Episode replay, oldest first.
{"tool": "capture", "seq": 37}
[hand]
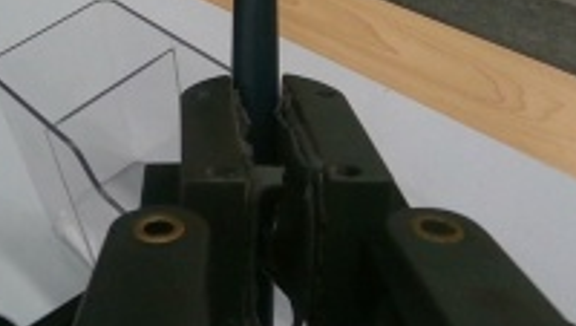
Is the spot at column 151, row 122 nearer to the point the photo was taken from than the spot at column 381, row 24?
yes
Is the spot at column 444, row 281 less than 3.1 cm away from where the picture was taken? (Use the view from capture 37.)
no
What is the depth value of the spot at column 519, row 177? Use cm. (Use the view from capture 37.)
32.4 cm
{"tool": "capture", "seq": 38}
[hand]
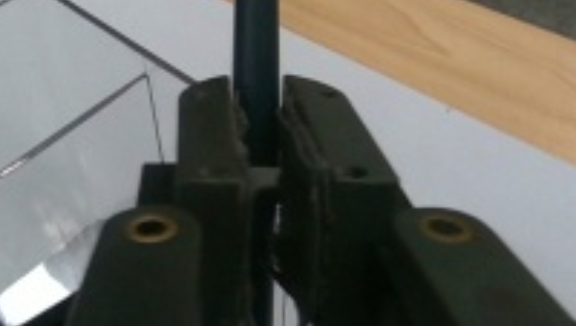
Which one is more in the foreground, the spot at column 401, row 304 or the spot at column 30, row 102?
the spot at column 401, row 304
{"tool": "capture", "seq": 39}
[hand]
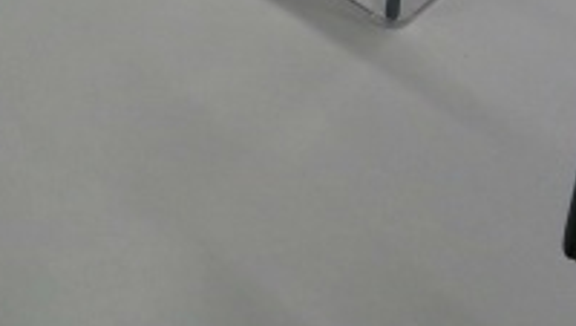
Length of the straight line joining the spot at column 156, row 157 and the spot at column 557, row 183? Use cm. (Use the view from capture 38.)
15.8 cm
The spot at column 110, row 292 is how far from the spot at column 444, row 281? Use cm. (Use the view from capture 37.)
3.3 cm
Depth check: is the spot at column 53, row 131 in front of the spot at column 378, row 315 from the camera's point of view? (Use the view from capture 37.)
no
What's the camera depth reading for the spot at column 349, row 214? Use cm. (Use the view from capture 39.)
20.7 cm
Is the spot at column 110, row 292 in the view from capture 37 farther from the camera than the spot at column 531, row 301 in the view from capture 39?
no
